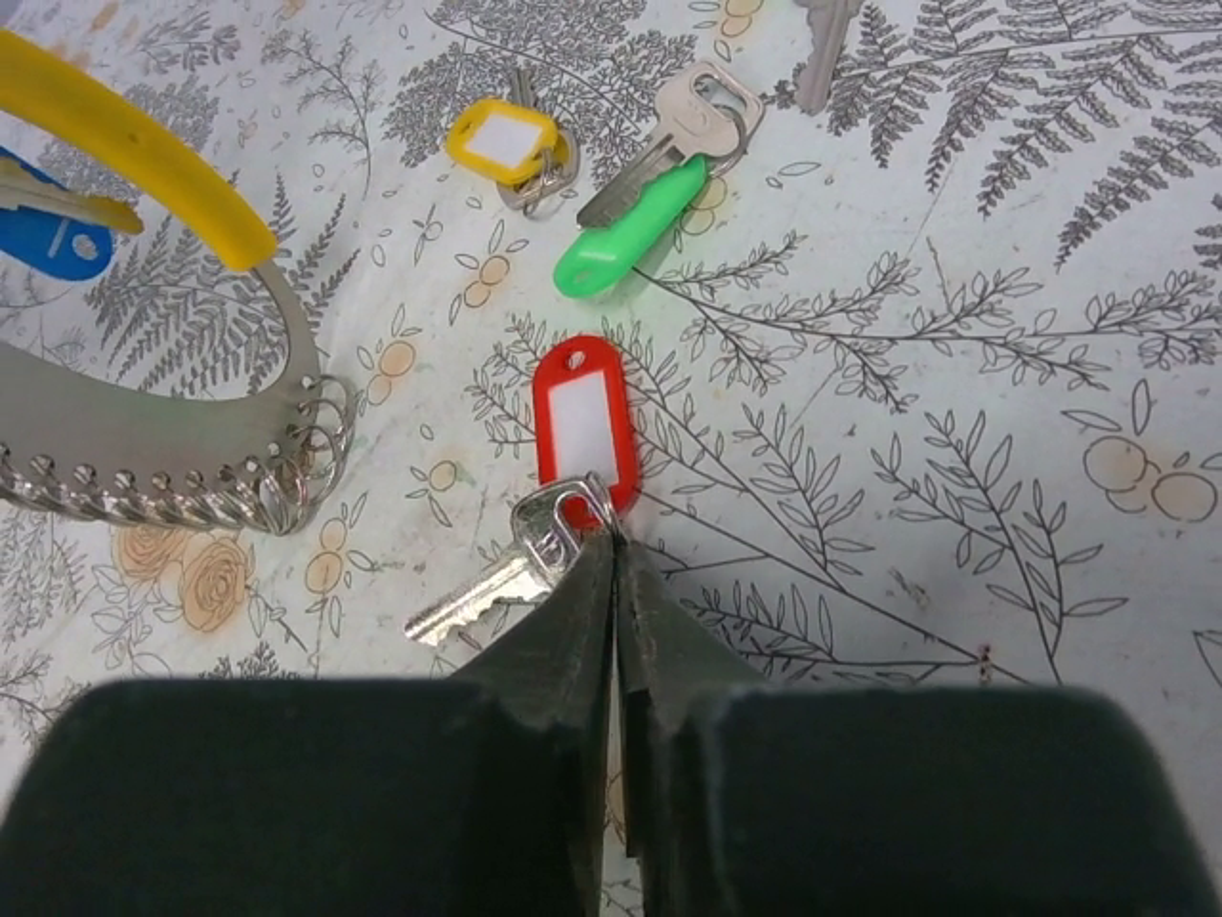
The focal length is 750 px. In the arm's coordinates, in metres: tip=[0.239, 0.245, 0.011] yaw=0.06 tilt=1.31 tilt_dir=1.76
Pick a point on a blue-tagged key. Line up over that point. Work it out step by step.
Blue-tagged key: pixel (52, 228)
Spot straight below the gripper: (625, 566)
Offset right in the image ≈ -0.115 m
Offset up in the image ≈ 0.078 m
Image right, in the arm's axes = (cos(yaw), sin(yaw)) = (cos(0.06), sin(0.06)) = (0.998, 0.060)
Image up, in the arm's axes = (-sin(yaw), cos(yaw)) = (-0.060, 0.998)
Move = offset right × image right + offset up × image up = -0.115 × (0.998, 0.060) + 0.078 × (-0.060, 0.998) = (-0.119, 0.071) m
Target = tip + move = (0.239, 0.245) + (-0.119, 0.071) = (0.120, 0.316) m
Length of the move = √((-0.119)² + 0.071²) = 0.139 m
Already lined up (within 0.02 m)? 0.139 ≥ 0.02, so no
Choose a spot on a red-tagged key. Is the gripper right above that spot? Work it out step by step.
Red-tagged key: pixel (579, 386)
Spot straight below the gripper: (625, 566)
Offset right in the image ≈ -0.009 m
Offset up in the image ≈ 0.043 m
Image right, in the arm's axes = (cos(yaw), sin(yaw)) = (cos(0.06), sin(0.06)) = (0.998, 0.060)
Image up, in the arm's axes = (-sin(yaw), cos(yaw)) = (-0.060, 0.998)
Move = offset right × image right + offset up × image up = -0.009 × (0.998, 0.060) + 0.043 × (-0.060, 0.998) = (-0.012, 0.042) m
Target = tip + move = (0.239, 0.245) + (-0.012, 0.042) = (0.227, 0.287) m
Length of the move = √((-0.012)² + 0.042²) = 0.044 m
Lined up (within 0.02 m)? 0.044 ≥ 0.02, so no
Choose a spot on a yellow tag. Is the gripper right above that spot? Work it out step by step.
Yellow tag: pixel (499, 138)
Spot straight below the gripper: (625, 566)
Offset right in the image ≈ -0.034 m
Offset up in the image ≈ 0.126 m
Image right, in the arm's axes = (cos(yaw), sin(yaw)) = (cos(0.06), sin(0.06)) = (0.998, 0.060)
Image up, in the arm's axes = (-sin(yaw), cos(yaw)) = (-0.060, 0.998)
Move = offset right × image right + offset up × image up = -0.034 × (0.998, 0.060) + 0.126 × (-0.060, 0.998) = (-0.041, 0.124) m
Target = tip + move = (0.239, 0.245) + (-0.041, 0.124) = (0.198, 0.369) m
Length of the move = √((-0.041)² + 0.124²) = 0.131 m
Lined up (within 0.02 m)? 0.131 ≥ 0.02, so no
